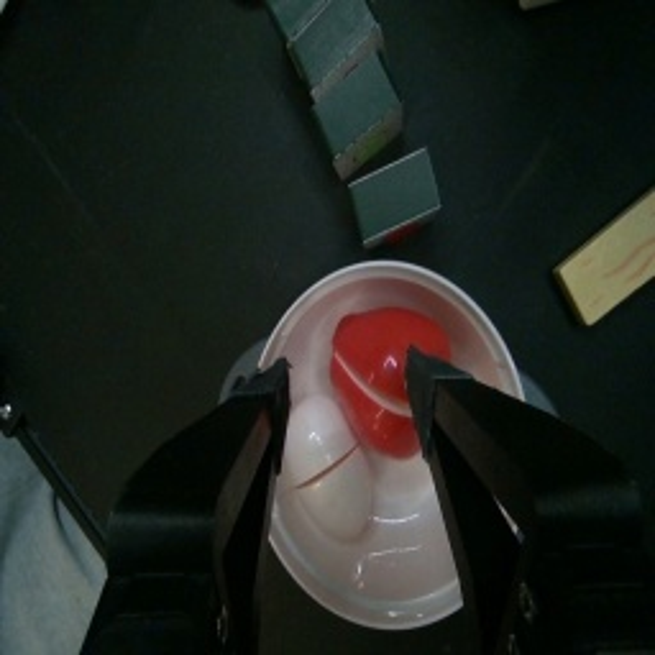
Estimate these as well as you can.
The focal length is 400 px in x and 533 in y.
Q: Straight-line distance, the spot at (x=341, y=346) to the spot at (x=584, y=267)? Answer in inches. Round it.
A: 5in
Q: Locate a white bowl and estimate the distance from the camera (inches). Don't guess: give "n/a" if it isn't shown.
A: (x=328, y=543), 7in
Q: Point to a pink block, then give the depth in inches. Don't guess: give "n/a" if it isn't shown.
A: n/a
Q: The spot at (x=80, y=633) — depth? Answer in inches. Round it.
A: 11in
